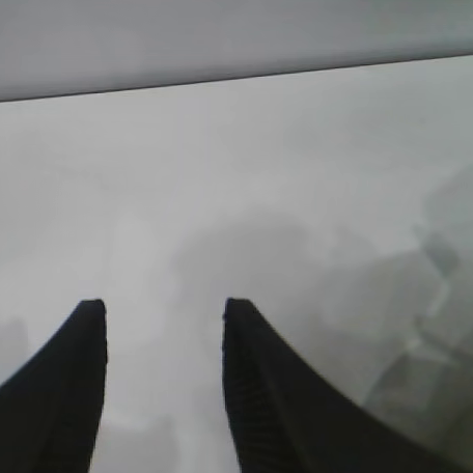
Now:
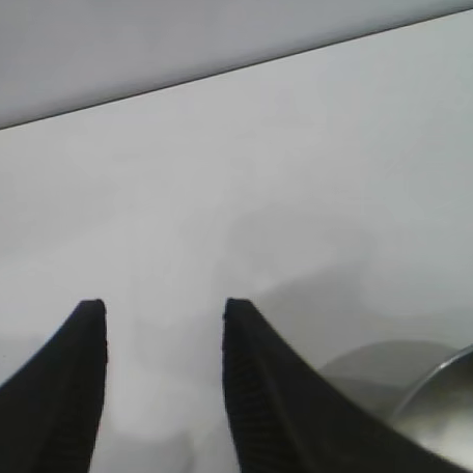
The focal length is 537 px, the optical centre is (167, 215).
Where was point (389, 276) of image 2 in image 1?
[401, 328]
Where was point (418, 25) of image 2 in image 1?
[451, 64]
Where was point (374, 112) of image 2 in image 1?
[401, 149]
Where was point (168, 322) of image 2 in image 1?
[160, 352]
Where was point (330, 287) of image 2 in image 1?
[339, 334]
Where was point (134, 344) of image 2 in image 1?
[119, 374]
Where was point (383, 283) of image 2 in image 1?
[394, 336]
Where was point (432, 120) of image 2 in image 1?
[457, 166]
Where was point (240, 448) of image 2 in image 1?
on the gripper
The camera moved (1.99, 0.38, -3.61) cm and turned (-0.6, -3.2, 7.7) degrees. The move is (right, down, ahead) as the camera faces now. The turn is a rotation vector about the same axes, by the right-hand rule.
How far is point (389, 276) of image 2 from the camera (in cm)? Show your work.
Match in image 1: (401, 328)
Lens distortion: small
Without the rotation = (401, 328) rotated by (0.6, 3.2, -7.7) degrees = (450, 290)
Disparity in x = 450 - 389 = 61 px
Pixels from centre = 450 - 167 = 283 px
Depth = (focal length · move right - pixels from centre · move ahead) / disparity = (537 · 1.99 - 283 · (-3.61)) / 61 = (1068.63 - (-1021.63)) / 61 = 2090.26 / 61 = 34.3 cm
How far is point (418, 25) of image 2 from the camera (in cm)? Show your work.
Match in image 1: (451, 64)
Lens distortion: small
Without the rotation = (451, 64) rotated by (0.6, 3.2, -7.7) degrees = (467, 13)
Disparity in x = 467 - 418 = 49 px
Pixels from centre = 467 - 167 = 300 px
Depth = (focal length · move right - pixels from centre · move ahead) / disparity = (537 · 1.99 - 300 · (-3.61)) / 49 = (1068.63 - (-1083)) / 49 = 2151.63 / 49 = 43.9 cm
